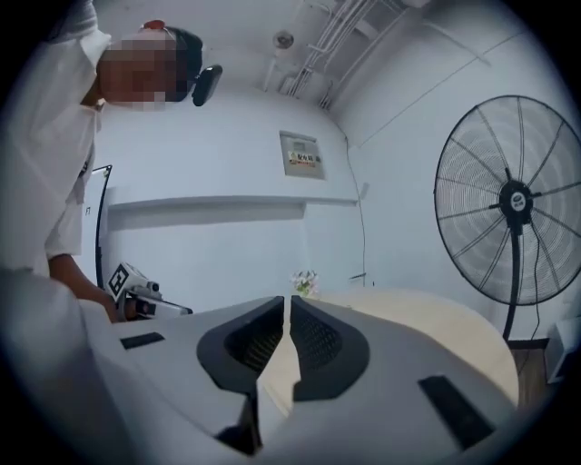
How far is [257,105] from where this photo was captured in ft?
4.151

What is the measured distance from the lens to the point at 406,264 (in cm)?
112.6

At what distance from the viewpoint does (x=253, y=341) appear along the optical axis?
0.067 m

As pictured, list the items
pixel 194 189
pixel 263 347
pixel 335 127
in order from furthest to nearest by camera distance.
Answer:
pixel 335 127 → pixel 194 189 → pixel 263 347

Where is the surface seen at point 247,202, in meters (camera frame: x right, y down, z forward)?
(-0.384, -0.235, 1.176)

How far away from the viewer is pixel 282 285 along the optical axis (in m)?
1.157

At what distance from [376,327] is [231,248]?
1130mm

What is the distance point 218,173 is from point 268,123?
0.829 meters

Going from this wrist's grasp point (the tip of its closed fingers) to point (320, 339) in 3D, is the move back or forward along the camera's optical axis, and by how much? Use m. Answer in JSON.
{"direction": "back", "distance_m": 0.040}

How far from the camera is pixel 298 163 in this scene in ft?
4.424

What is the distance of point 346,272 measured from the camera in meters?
1.339

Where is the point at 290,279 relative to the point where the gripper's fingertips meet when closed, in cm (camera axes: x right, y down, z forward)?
(0.8, 22.8, 64.3)

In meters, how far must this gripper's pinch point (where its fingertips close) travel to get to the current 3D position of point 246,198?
1.073

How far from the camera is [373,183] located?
1.413 meters

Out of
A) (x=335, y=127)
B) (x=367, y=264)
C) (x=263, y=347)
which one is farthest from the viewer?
(x=335, y=127)

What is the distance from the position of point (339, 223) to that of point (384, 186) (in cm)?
65.8

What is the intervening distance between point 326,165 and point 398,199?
849 millimetres

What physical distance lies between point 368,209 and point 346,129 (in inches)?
47.01

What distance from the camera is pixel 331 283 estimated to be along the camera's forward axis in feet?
4.088

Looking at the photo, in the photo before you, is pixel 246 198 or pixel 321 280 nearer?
pixel 246 198

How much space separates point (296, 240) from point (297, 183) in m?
0.529

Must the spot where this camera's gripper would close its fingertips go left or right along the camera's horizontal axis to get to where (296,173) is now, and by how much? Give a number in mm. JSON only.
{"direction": "right", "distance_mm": 63}

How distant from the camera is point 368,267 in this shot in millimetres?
1540

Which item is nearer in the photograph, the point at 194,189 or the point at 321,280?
the point at 194,189

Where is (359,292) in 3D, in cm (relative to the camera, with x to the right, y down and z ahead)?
(40.5, 37.2, 71.5)

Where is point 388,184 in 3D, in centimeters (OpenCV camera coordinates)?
(104.0, -47.4, 124.0)

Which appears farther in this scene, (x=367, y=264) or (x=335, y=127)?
(x=335, y=127)
